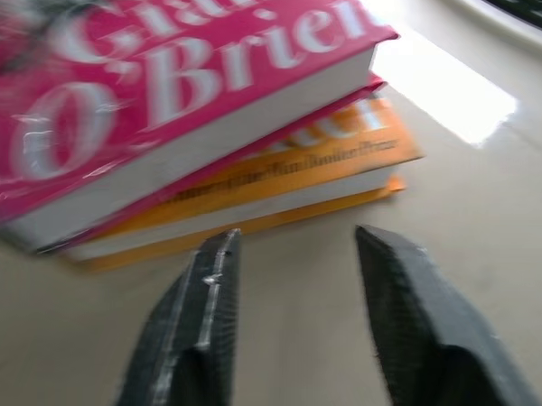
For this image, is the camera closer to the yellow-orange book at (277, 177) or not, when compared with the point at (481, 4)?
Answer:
Yes
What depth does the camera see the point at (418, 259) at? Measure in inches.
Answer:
Around 2.9 inches
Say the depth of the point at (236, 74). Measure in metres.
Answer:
Around 0.118 metres
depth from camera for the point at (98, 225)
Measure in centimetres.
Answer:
Around 11.5 centimetres
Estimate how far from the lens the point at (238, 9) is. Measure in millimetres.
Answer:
Around 134 millimetres
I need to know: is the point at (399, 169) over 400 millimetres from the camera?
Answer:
No
